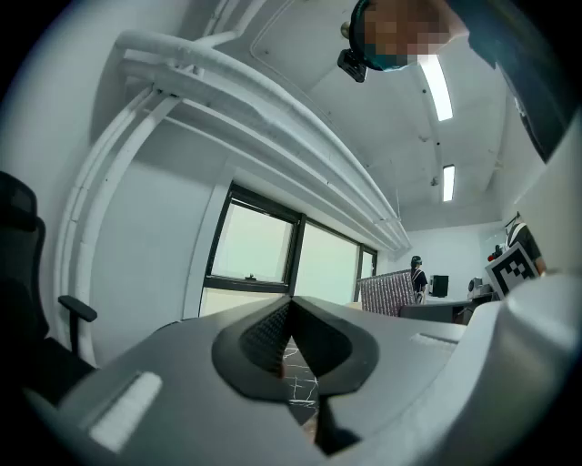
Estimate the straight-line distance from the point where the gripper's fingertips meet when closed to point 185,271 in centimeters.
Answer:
89.9

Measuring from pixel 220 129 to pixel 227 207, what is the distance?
664 mm

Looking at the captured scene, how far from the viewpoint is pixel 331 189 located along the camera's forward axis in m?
1.488

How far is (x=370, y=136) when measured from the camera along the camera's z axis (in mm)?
1791

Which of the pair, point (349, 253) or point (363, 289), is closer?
point (363, 289)

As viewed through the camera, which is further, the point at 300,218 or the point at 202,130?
the point at 300,218

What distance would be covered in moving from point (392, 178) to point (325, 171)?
2496 mm

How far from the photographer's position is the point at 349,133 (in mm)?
1851

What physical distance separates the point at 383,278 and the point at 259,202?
1313 mm

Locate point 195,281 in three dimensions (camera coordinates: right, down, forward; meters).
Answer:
(-0.591, 0.319, 0.716)

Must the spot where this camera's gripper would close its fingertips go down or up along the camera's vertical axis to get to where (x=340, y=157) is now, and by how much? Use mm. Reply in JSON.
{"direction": "up", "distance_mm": 615}

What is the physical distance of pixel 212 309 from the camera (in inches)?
40.95

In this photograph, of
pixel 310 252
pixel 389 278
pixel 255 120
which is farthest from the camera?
pixel 310 252

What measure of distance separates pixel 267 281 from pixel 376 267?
3.013m

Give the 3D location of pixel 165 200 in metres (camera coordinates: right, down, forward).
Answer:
(-0.774, -0.181, 0.660)

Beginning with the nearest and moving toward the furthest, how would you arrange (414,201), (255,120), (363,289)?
(363,289) < (255,120) < (414,201)

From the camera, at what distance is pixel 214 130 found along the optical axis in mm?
851

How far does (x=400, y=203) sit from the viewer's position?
3.352 m

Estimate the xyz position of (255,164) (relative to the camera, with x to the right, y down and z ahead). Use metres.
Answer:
(-0.298, -0.546, 1.056)

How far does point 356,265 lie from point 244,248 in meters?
2.203

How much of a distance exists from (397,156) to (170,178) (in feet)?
10.519

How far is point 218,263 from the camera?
1.143m

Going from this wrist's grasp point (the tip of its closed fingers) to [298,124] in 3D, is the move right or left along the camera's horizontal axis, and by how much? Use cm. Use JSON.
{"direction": "right", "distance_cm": 4.1}

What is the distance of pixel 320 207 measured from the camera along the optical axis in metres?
1.509

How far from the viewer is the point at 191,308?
67.4 cm

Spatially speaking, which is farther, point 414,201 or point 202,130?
point 414,201

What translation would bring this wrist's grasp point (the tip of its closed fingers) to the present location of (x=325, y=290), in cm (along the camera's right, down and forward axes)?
(50.0, 85.4, 180.6)
